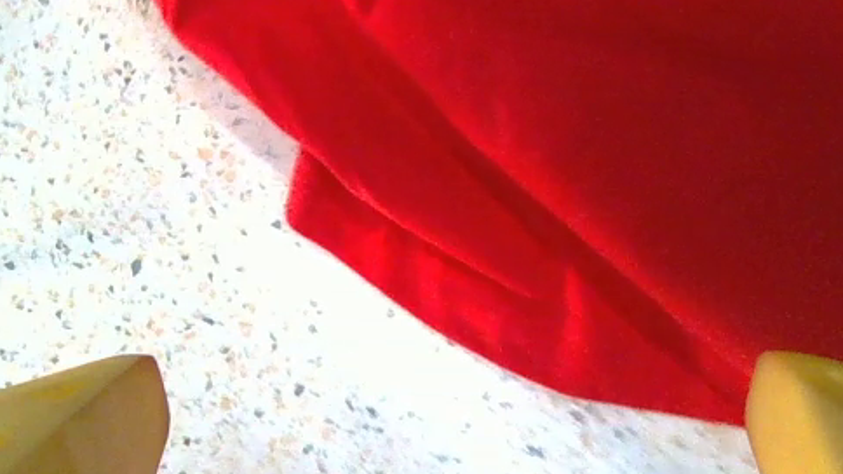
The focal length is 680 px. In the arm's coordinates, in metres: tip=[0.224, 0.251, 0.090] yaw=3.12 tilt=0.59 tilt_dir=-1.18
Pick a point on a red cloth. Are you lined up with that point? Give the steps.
Red cloth: at (610, 4)
Where the gripper would land: (530, 308)
Gap right in the picture: about 0.021 m
Gap up in the picture: about 0.068 m
Picture right, in the arm's axes = (cos(yaw), sin(yaw)) = (cos(3.12), sin(3.12)) = (-1.000, 0.022)
Picture up, in the arm's axes = (-sin(yaw), cos(yaw)) = (-0.022, -1.000)
Move = gap right * picture right + gap up * picture up = 0.021 * (-1.000, 0.022) + 0.068 * (-0.022, -1.000) = (-0.022, -0.068) m
New position = tip + move = (0.224, 0.251) + (-0.022, -0.068) = (0.202, 0.183) m
Distance to move = sqrt((-0.022)^2 + (-0.068)^2) = 0.071 m
Lined up (within 0.02 m)? 0.071 >= 0.02, so no
